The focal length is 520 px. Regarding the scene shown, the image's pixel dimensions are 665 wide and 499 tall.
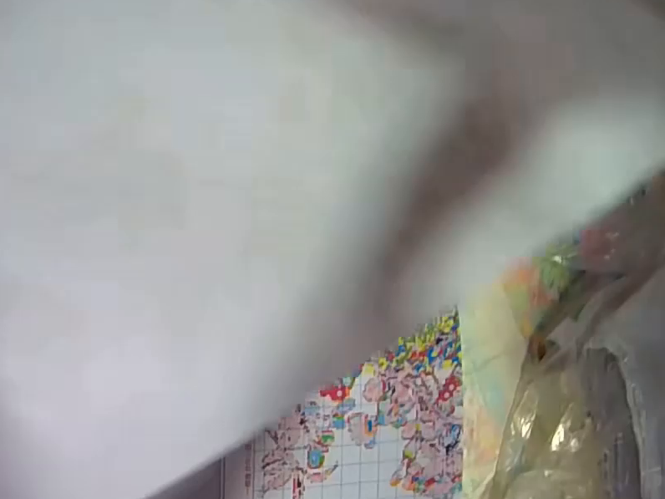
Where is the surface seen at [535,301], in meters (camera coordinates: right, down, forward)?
(0.313, 0.080, 0.740)

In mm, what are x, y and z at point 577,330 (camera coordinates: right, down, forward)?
(354, 115, 666)

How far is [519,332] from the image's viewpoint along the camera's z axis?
0.710 meters

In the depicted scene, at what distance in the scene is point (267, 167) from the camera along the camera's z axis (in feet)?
1.243

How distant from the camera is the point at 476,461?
643mm

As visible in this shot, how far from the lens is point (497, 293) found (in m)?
0.704

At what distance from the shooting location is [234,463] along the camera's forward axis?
20.64 inches

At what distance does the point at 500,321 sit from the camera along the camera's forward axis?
2.311 feet

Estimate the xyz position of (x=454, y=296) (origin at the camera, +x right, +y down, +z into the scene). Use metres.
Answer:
(0.123, 0.046, 0.503)

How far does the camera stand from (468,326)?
689 mm

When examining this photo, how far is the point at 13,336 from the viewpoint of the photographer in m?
0.373

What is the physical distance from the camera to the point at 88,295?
0.382 meters
